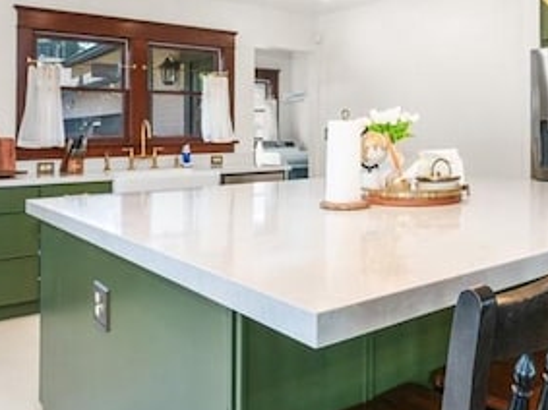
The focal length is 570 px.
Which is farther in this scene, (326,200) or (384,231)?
(326,200)

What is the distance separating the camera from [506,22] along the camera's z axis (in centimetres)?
436

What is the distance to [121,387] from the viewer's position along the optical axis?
1.65 metres

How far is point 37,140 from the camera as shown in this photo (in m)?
4.51

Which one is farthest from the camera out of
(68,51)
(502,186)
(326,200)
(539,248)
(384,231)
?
(68,51)

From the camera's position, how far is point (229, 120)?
547 cm

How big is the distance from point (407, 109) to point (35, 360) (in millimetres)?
3737

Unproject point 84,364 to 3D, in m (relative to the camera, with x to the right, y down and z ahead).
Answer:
(-0.59, 0.49, 1.92)

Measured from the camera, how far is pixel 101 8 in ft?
15.6

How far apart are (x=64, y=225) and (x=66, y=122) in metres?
3.28

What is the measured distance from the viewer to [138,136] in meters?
5.06

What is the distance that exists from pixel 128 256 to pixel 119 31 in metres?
3.95

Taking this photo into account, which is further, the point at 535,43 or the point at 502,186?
the point at 535,43

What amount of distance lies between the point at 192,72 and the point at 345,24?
173 cm

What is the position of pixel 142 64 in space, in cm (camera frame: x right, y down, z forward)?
(-115, -125, 500)

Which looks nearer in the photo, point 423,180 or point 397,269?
point 397,269

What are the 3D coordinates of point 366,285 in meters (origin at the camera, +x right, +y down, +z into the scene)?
(0.16, 0.13, 0.98)

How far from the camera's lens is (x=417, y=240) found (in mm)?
1378

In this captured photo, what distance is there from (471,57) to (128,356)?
160 inches

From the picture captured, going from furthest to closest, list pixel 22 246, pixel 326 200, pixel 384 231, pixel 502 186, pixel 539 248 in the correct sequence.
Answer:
pixel 22 246
pixel 502 186
pixel 326 200
pixel 384 231
pixel 539 248

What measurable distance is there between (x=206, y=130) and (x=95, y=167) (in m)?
1.08

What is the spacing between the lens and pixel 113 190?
14.1ft

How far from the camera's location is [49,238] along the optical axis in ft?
7.13
